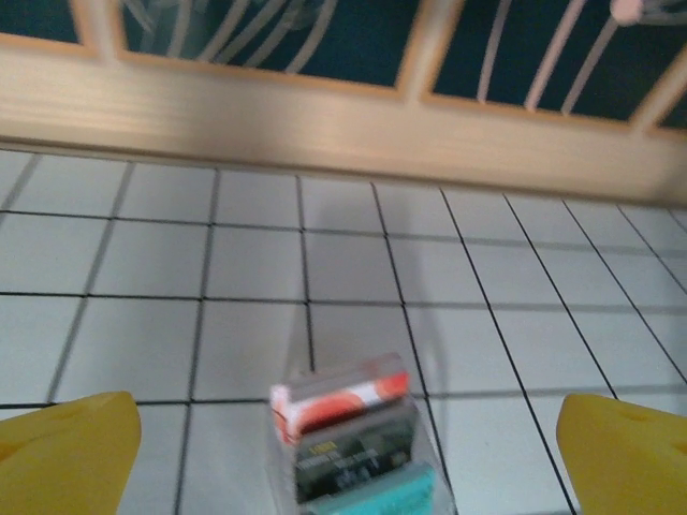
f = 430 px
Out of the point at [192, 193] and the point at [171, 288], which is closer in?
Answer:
the point at [171, 288]
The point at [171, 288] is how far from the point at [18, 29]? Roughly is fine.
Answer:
about 307 millimeters
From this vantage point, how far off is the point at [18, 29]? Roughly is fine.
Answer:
about 423 millimeters
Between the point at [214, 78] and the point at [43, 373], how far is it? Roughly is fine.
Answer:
about 345 millimeters
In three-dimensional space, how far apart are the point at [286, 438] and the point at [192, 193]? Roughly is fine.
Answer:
about 315 millimeters
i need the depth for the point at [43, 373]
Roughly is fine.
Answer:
about 322 millimeters
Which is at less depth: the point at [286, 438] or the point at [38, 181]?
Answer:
the point at [286, 438]
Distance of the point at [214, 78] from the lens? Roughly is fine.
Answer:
about 481 millimeters
